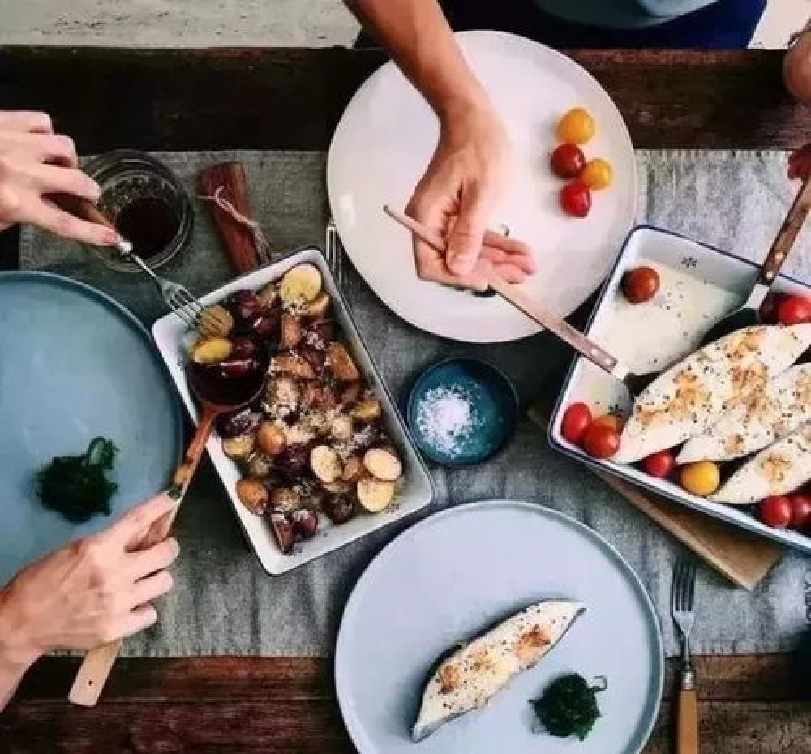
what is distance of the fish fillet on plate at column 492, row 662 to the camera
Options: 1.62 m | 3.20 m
1.62 m

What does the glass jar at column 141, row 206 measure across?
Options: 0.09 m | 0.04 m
0.09 m

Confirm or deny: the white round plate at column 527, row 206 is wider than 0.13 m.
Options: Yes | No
Yes

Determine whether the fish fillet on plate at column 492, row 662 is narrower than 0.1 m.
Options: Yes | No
Yes

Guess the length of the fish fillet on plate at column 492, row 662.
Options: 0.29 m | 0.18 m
0.18 m

